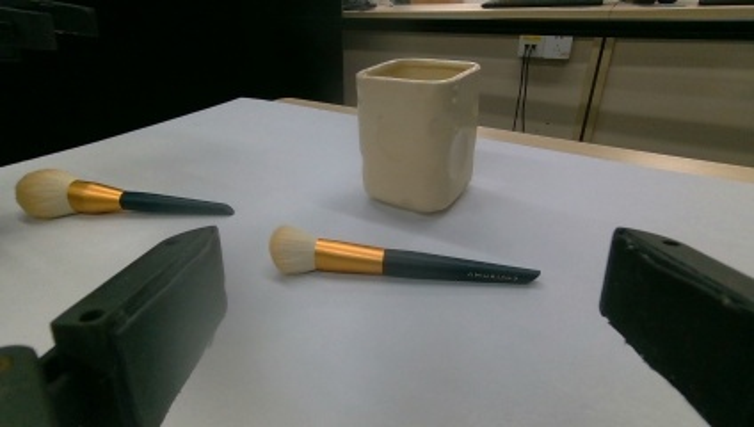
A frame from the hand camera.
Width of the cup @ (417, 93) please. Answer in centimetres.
Probably around 9.5 centimetres.
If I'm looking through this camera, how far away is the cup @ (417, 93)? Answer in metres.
Looks like 0.268 metres.
